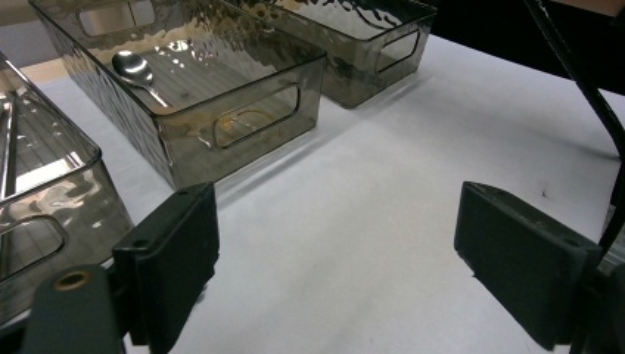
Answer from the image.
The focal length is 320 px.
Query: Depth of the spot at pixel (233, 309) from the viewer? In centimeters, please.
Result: In this image, the depth of the spot at pixel (233, 309) is roughly 19.0 centimeters.
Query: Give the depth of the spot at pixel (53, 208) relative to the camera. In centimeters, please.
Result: From the lens, the spot at pixel (53, 208) is about 15.9 centimeters away.
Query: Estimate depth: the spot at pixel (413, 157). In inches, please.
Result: The spot at pixel (413, 157) lies at roughly 11.9 inches from the camera.
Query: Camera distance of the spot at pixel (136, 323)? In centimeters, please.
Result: The range from the camera to the spot at pixel (136, 323) is 6.7 centimeters.
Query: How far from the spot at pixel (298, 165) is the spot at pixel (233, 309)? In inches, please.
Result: Going straight from the spot at pixel (233, 309) to the spot at pixel (298, 165) covers 5.2 inches.
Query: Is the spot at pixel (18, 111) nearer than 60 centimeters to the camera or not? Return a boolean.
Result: True
